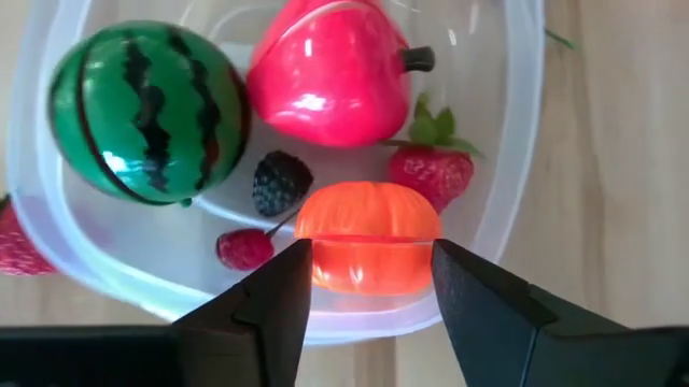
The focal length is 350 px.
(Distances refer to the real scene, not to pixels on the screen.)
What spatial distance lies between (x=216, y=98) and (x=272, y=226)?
0.208 feet

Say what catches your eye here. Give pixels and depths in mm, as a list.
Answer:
- strawberry (432,171): 140 mm
- red fruit (327,70): 107 mm
- green watermelon (145,113): 98 mm

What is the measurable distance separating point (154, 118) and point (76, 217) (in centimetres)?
8.7

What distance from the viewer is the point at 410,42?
0.164m

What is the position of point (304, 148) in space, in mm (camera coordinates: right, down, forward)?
(-19, -21, 154)

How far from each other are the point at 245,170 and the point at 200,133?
0.166 feet

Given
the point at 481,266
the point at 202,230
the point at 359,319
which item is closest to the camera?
the point at 481,266

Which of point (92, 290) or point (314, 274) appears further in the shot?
point (92, 290)

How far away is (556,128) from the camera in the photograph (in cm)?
16.2

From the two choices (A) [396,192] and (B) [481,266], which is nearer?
(B) [481,266]

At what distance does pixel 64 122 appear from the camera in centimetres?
9.9

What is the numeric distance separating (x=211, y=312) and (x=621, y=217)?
18.0cm

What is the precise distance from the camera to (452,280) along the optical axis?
0.295 ft

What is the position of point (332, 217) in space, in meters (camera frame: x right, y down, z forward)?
(-0.005, 0.007, 0.108)

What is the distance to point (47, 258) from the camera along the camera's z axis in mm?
145

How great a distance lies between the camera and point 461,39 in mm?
165

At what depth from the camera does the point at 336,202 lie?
111mm

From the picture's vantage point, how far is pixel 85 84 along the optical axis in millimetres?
97
